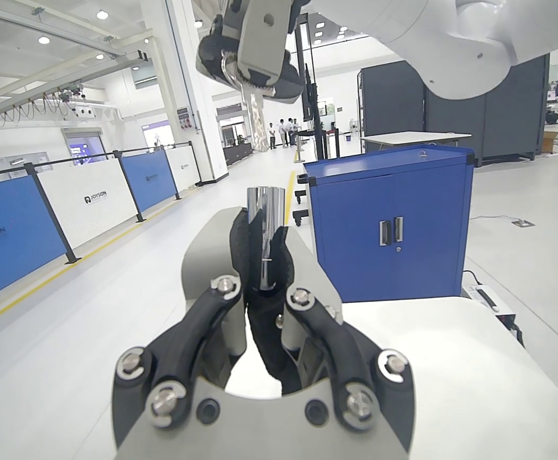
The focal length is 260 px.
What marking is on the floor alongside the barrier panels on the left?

A yellow line

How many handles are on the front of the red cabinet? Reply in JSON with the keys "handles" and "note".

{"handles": 2, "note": "The cabinet is blue, not red."}

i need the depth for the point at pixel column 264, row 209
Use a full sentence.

Measured from the camera, the point at pixel column 264, row 209 is 0.12 m away.

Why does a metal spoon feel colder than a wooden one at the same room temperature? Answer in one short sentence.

Metal conducts heat away from your hand faster than wood does.

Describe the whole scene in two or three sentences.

A robot gripper holds a shiny metal piece upright in a bright, white-floored industrial hall. A cabinet with double doors stands ahead to the right, with dark partitions behind it, and a row of barrier panels runs along the left. A few people are standing far in the background.

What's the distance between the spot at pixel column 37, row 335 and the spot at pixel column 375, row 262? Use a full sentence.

Between the spot at pixel column 37, row 335 and the spot at pixel column 375, row 262, the distance is 2.29 m.

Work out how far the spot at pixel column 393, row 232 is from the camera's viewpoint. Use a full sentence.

The distance from the camera to the spot at pixel column 393, row 232 is 1.07 m.

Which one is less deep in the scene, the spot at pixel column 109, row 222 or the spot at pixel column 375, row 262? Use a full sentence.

Of the two, the spot at pixel column 109, row 222 and the spot at pixel column 375, row 262, the one nearest the camera is the spot at pixel column 375, row 262.

